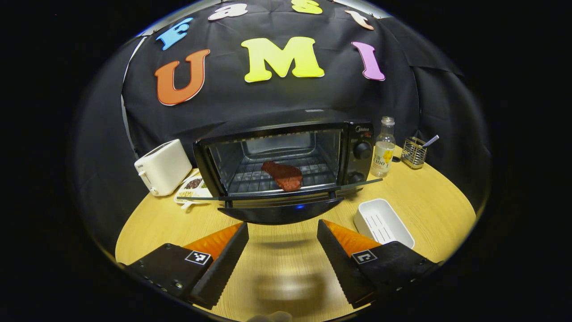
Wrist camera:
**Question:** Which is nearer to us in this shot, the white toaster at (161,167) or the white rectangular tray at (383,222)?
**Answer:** The white rectangular tray, it seems.

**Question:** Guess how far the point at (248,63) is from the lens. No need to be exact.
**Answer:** Estimated at 18 inches.

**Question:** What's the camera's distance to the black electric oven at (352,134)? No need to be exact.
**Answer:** Somewhere near 9 inches.

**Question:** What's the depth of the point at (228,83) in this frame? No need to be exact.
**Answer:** Roughly 19 inches.

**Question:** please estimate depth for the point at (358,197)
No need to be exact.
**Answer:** Roughly 12 inches from the viewpoint.

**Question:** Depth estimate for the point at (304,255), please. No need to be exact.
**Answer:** The depth is 8 inches.

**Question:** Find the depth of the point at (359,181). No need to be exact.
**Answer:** It's roughly 10 inches from the lens.

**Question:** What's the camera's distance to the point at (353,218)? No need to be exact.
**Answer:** Its depth is about 10 inches.

